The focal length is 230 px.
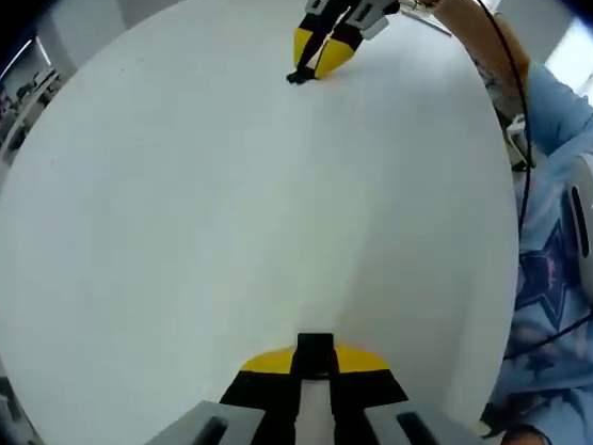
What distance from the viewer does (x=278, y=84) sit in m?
0.197

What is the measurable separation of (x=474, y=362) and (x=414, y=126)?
21.4 cm

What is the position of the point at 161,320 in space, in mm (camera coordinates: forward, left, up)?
(119, 90, -62)

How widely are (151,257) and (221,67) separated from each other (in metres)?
0.225

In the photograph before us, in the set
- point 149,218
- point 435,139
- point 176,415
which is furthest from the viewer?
point 435,139

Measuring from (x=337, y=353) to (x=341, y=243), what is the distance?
6.9 centimetres

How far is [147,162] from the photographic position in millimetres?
163

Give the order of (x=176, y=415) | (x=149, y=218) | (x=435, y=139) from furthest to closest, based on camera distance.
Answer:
(x=435, y=139) → (x=149, y=218) → (x=176, y=415)

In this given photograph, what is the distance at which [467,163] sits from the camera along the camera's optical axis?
0.170 meters

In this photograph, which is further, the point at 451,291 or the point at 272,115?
the point at 272,115

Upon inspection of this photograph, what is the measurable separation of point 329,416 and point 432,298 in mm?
104

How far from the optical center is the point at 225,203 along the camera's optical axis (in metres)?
0.149

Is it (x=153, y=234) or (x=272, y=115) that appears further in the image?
(x=272, y=115)

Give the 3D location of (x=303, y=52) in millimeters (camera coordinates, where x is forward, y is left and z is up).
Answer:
(180, -4, 172)

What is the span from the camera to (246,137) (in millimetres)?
170

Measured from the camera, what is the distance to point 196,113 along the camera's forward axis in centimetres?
18.3

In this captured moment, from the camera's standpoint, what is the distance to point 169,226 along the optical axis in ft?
0.467

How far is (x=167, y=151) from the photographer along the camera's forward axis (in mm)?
167

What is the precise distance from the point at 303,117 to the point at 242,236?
11.2cm

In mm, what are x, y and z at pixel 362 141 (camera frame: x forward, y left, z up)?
(171, -52, 67)

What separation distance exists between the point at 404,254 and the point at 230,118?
17.6 centimetres

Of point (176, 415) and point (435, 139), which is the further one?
point (435, 139)

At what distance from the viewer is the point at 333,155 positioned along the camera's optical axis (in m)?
0.164
